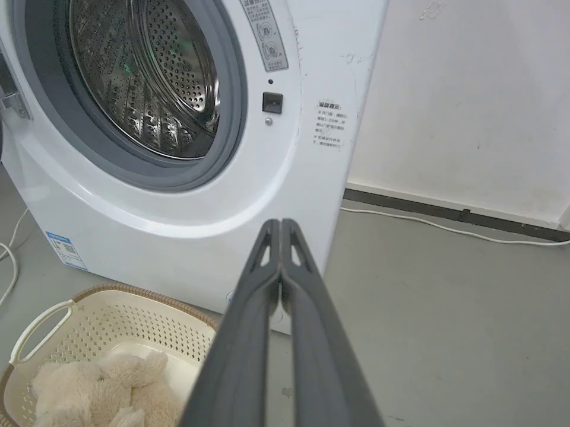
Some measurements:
- What depth would a depth sensor at the camera report for the spot at <98, 320> (inches)?
- 20.4 inches
- Work out whether the spot at <359, 22> or the spot at <414, 101> is the more distant one.
- the spot at <414, 101>
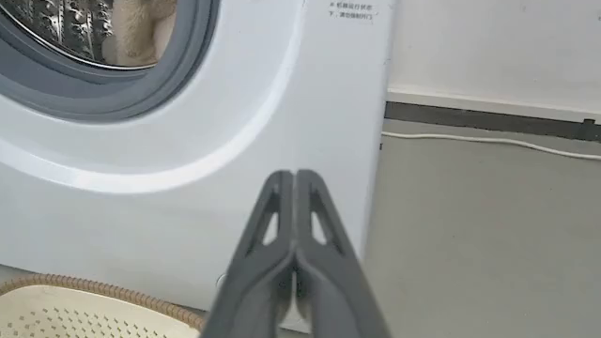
- What depth would a depth sensor at the camera report for the spot at <149, 19> (inches)?
- 19.0 inches
- Work out whether the spot at <498, 59> or the spot at <462, 255> is the more distant one.
- the spot at <498, 59>
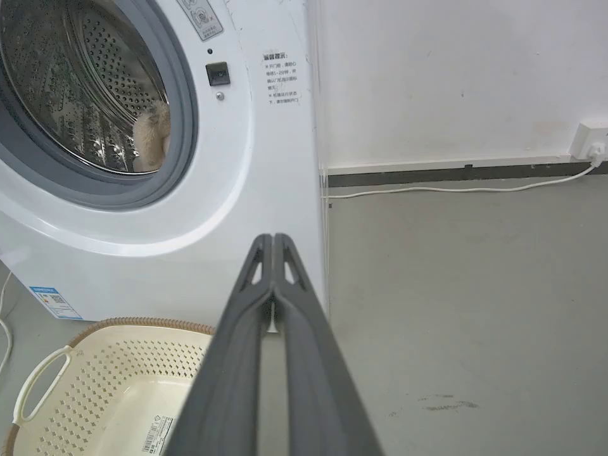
- What depth would a depth sensor at the camera report for the spot at <595, 273> (inches)?
- 26.4 inches
- Work out whether the spot at <7, 83> or the spot at <413, 312> is the more distant one.
- the spot at <413, 312>
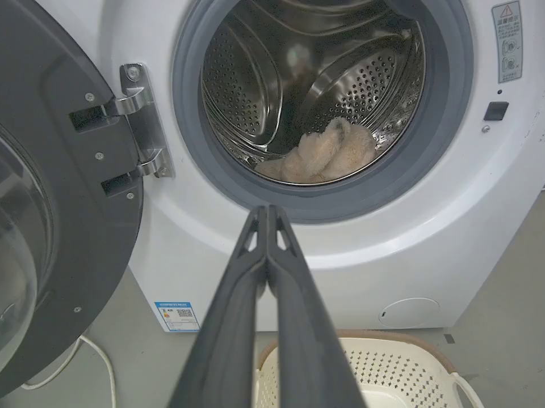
- What depth would a depth sensor at the camera report for the spot at <537, 170> (inches)?
- 13.1 inches
- Work out whether the spot at <76, 169> or the spot at <135, 287> is the more distant one.
- the spot at <135, 287>
